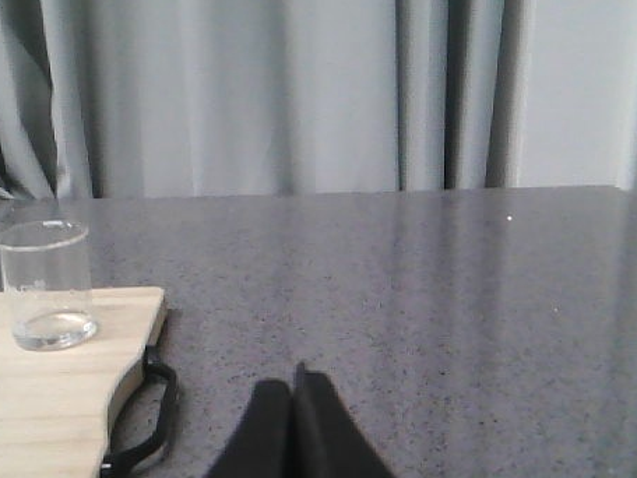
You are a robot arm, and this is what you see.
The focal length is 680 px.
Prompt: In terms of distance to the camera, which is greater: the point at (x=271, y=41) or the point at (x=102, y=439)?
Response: point at (x=271, y=41)

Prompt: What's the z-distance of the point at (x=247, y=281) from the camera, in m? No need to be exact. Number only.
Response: 0.51

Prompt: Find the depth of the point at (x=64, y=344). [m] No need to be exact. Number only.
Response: 0.37

